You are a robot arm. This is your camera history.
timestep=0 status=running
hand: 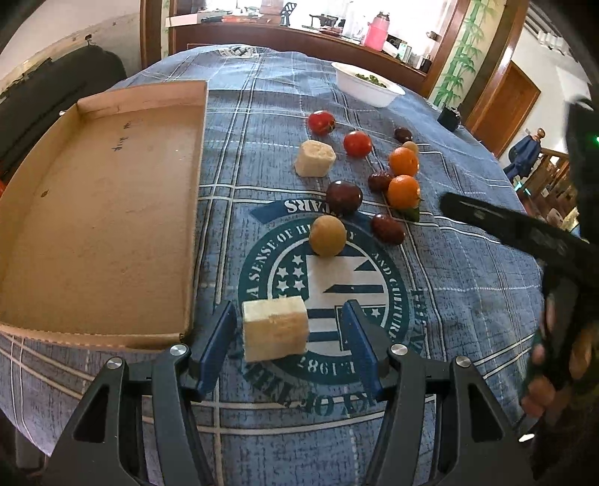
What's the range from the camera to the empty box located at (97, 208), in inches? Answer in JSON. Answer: {"value_in": 5.4}
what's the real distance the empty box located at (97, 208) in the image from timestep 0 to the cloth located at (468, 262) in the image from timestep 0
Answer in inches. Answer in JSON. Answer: {"value_in": 13.6}
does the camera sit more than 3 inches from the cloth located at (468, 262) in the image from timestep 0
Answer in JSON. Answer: {"value": true}
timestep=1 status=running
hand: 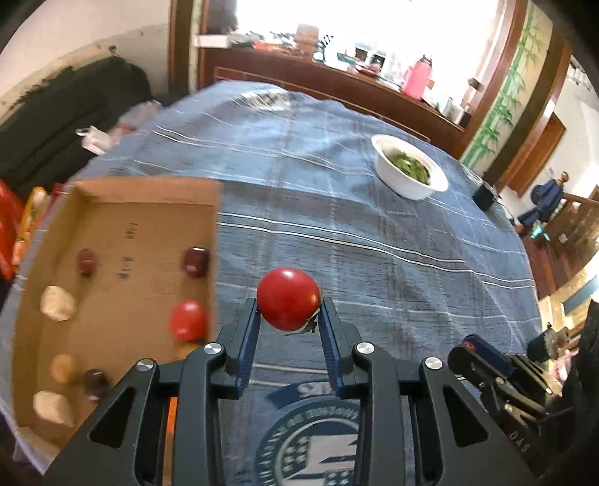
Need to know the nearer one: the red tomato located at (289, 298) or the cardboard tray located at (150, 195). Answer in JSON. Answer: {"value": "red tomato"}
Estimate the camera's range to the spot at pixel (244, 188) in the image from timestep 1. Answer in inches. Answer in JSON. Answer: {"value_in": 11.1}
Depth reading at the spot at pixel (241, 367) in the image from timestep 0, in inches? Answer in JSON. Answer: {"value_in": 4.3}
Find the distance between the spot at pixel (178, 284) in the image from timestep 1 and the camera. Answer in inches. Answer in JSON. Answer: {"value_in": 7.7}
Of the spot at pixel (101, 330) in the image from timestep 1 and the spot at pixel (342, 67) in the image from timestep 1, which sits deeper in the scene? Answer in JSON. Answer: {"value": "spot at pixel (342, 67) in the image from timestep 1"}
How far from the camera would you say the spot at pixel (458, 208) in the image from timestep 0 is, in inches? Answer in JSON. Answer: {"value_in": 4.8}
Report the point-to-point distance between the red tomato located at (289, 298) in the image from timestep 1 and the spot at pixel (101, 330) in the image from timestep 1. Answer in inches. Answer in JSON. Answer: {"value_in": 7.1}
